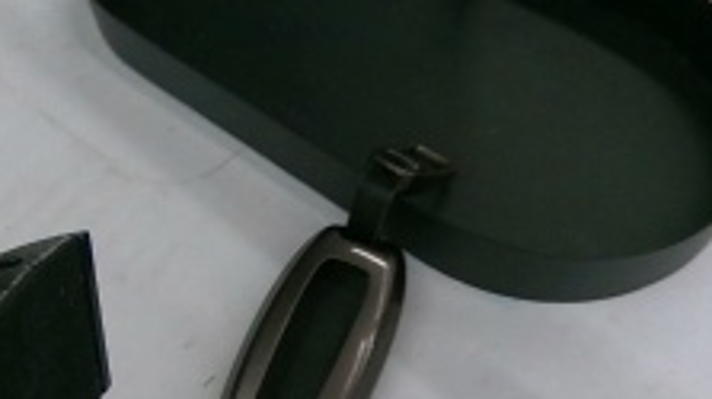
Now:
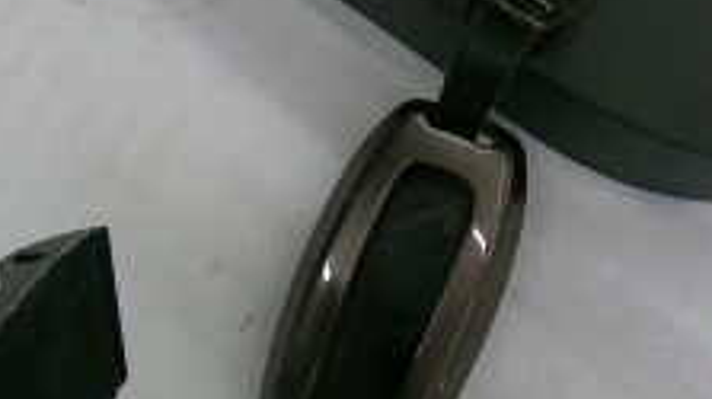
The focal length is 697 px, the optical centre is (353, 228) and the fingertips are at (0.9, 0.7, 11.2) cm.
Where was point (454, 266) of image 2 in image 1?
[354, 323]
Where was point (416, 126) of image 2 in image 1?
[332, 237]
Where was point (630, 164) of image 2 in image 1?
[479, 269]
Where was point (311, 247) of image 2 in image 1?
[257, 320]
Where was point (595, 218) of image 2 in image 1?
[460, 312]
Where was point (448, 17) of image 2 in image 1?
[352, 171]
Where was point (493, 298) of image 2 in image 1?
[381, 348]
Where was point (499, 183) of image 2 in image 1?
[386, 271]
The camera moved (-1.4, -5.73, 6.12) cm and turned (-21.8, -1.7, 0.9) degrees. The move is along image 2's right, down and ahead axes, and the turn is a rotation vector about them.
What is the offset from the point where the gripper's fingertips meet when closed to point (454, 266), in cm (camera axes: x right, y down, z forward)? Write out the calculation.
Match in image 1: (354, 323)
Lens distortion: small
Corrected for the turn = (354, 323) rotated by (21.8, 1.7, -0.9) degrees = (375, 53)
Disparity in y = 53 − 266 = -213 px
Pixels from centre = 53 − 228 = -175 px
Depth = (focal length × move down − pixels from centre × move ahead) ÷ disparity = (697 × (-5.73) − (-175) × 6.12) ÷ (-213) = (-3993.81 − (-1071)) ÷ (-213) = -2922.81 ÷ (-213) = 13.7 cm
Right of the camera = (x − centre x) × depth ÷ focal length = (454 − 353) × 13.7 ÷ 697 = 2.0 cm
Down from the camera = (y − centre y) × depth ÷ focal length = (266 − 228) × 13.7 ÷ 697 = 0.7 cm
Offset = (right, down, depth) − fingertips = (2.0, 0.7, 13.7) − (0.9, 0.7, 11.2) = (1.1, 0.0, 2.5) cm
Between the fingers? no
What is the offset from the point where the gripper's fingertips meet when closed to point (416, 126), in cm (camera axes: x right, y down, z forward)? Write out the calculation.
Match in image 1: (332, 237)
Lens distortion: small
Corrected for the turn = (332, 237) rotated by (21.8, 1.7, -0.9) degrees = (350, -40)
Disparity in y = -40 − 126 = -166 px
Pixels from centre = -40 − 228 = -268 px
Depth = (focal length × move down − pixels from centre × move ahead) ÷ disparity = (697 × (-5.73) − (-268) × 6.12) ÷ (-166) = (-3993.81 − (-1640.16)) ÷ (-166) = -2353.65 ÷ (-166) = 14.2 cm
Right of the camera = (x − centre x) × depth ÷ focal length = (416 − 353) × 14.2 ÷ 697 = 1.3 cm
Down from the camera = (y − centre y) × depth ÷ focal length = (126 − 228) × 14.2 ÷ 697 = -2.1 cm
Offset = (right, down, depth) − fingertips = (1.3, -2.1, 14.2) − (0.9, 0.7, 11.2) = (0.4, -2.8, 3.0) cm
Between the fingers? no
